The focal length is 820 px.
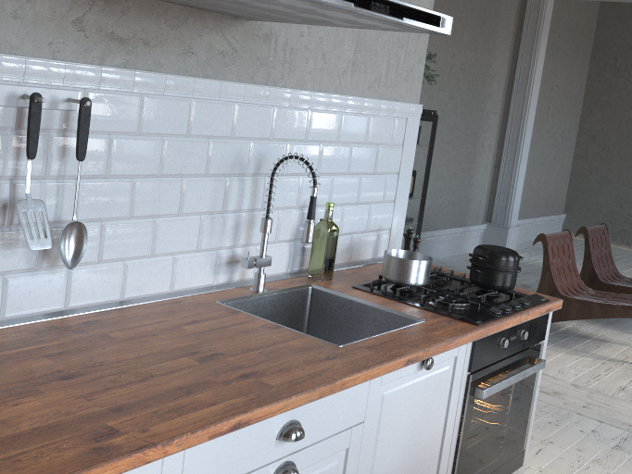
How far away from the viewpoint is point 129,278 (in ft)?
7.73

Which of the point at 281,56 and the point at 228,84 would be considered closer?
the point at 228,84

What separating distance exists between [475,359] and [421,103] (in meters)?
5.03

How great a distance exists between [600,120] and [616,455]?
739 centimetres

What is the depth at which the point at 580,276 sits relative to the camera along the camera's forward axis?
655 centimetres

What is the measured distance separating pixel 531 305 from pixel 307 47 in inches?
48.0

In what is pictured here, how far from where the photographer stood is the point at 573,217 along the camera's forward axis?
1083 cm

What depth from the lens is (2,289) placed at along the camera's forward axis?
80.3 inches

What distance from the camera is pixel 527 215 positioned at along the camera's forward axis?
9.95m

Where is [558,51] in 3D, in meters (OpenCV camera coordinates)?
(2.87, -2.20, 9.66)

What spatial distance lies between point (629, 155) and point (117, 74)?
9345 mm

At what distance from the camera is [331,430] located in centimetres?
205

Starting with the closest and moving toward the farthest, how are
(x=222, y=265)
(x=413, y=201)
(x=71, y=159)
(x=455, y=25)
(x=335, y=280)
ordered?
(x=71, y=159)
(x=222, y=265)
(x=335, y=280)
(x=413, y=201)
(x=455, y=25)

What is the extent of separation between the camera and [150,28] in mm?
2271

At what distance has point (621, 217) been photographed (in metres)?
10.5

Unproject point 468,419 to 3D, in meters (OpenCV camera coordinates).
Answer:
(0.49, 0.59, 2.70)

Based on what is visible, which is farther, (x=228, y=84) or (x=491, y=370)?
(x=491, y=370)

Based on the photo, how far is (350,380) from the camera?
79.8 inches

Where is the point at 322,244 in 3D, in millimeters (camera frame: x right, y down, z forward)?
(24, 27, 2908)

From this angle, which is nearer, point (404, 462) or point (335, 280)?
point (404, 462)

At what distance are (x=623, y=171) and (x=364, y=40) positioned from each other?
819cm

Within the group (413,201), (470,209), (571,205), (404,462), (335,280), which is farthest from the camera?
(571,205)

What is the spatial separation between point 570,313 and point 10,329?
4.50 m
